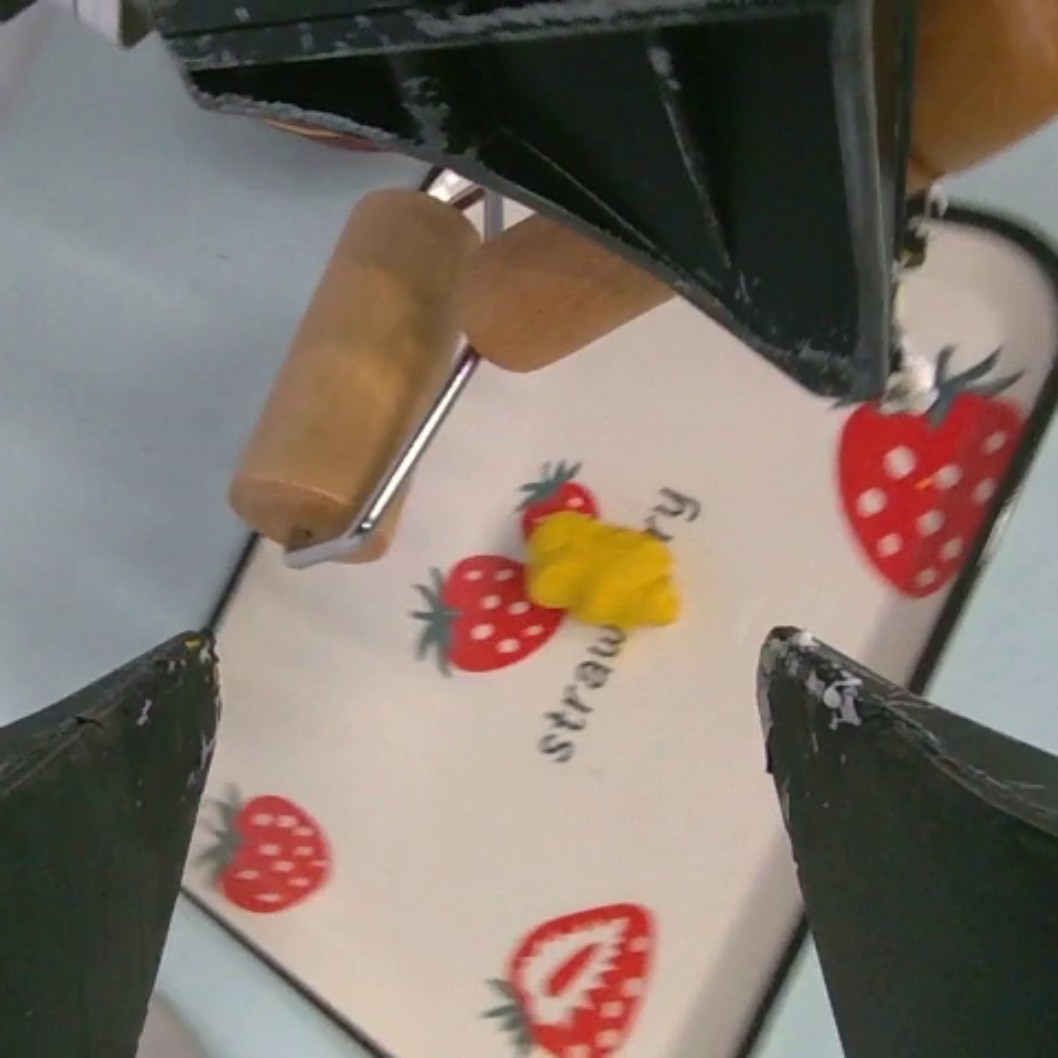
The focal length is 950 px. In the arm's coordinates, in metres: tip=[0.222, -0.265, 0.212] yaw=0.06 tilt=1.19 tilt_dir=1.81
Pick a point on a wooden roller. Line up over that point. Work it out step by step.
Wooden roller: at (375, 336)
Where the gripper would land: (730, 733)
Offset right in the image ≈ -0.043 m
Offset up in the image ≈ 0.080 m
Image right, in the arm's axes = (cos(yaw), sin(yaw)) = (cos(0.06), sin(0.06)) = (0.998, 0.060)
Image up, in the arm's axes = (-sin(yaw), cos(yaw)) = (-0.060, 0.998)
Move = offset right × image right + offset up × image up = -0.043 × (0.998, 0.060) + 0.080 × (-0.060, 0.998) = (-0.048, 0.077) m
New position = tip + move = (0.222, -0.265) + (-0.048, 0.077) = (0.174, -0.188) m
Distance to move = √((-0.048)² + 0.077²) = 0.091 m
Already lined up (within 0.02 m)? 0.091 ≥ 0.02, so no
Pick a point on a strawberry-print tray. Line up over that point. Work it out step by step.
Strawberry-print tray: at (492, 843)
Where the gripper would land: (730, 733)
Offset right in the image ≈ -0.090 m
Offset up in the image ≈ -0.037 m
Image right, in the arm's axes = (cos(yaw), sin(yaw)) = (cos(0.06), sin(0.06)) = (0.998, 0.060)
Image up, in the arm's axes = (-sin(yaw), cos(yaw)) = (-0.060, 0.998)
Move = offset right × image right + offset up × image up = -0.090 × (0.998, 0.060) + (-0.037) × (-0.060, 0.998) = (-0.088, -0.042) m
New position = tip + move = (0.222, -0.265) + (-0.088, -0.042) = (0.134, -0.307) m
Distance to move = √((-0.088)² + (-0.042)²) = 0.098 m
Already lined up (within 0.02 m)? 0.098 ≥ 0.02, so no
